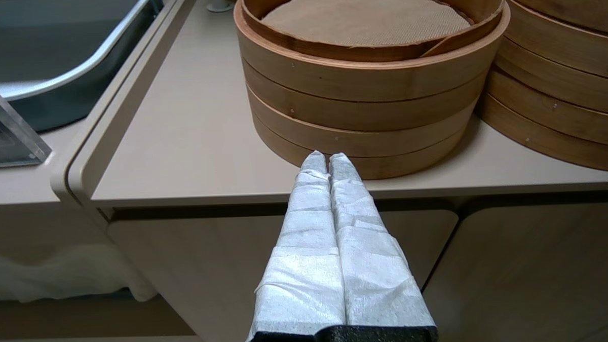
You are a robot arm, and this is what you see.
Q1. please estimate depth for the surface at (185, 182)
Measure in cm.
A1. 34.4 cm

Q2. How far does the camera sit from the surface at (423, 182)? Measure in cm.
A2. 33.5 cm

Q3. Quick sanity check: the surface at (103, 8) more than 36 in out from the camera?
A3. no

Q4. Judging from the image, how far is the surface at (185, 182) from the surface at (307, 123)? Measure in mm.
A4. 145 mm

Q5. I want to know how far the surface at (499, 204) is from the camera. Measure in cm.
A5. 35.0 cm

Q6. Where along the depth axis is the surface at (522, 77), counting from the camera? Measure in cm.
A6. 32.4 cm

